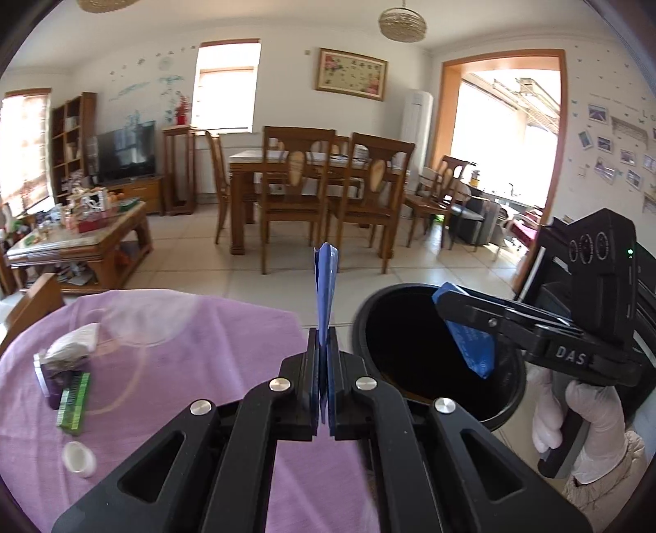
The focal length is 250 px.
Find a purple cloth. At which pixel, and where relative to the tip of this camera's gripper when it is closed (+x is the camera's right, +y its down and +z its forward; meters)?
(197, 349), offset (-0.149, 0.054, 0.138)

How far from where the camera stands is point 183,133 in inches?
91.26

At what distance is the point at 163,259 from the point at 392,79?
12.180 feet

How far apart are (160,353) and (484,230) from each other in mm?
3381

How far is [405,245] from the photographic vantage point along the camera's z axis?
2.546 m

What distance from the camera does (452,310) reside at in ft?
0.486

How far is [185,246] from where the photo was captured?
6.722ft

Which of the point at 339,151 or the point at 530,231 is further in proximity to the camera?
the point at 339,151

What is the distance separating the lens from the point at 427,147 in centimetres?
318.7

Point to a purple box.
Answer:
(47, 379)

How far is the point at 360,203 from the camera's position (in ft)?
5.986

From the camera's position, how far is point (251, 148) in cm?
301.8

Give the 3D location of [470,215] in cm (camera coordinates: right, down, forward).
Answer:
(166.7, -67.3, 245.9)

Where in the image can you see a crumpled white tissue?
(76, 342)

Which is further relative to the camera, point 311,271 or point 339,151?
point 339,151

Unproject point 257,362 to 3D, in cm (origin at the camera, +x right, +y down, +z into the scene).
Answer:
(-7.2, 9.7, 26.5)

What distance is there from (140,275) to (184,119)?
2.009 meters

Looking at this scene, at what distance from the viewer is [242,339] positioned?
291mm

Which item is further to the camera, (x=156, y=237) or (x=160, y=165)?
(x=160, y=165)

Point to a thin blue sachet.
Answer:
[326,287]

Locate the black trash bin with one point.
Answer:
[369,328]

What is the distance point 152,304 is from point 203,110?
349.0 centimetres

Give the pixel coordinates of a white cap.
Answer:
(80, 459)
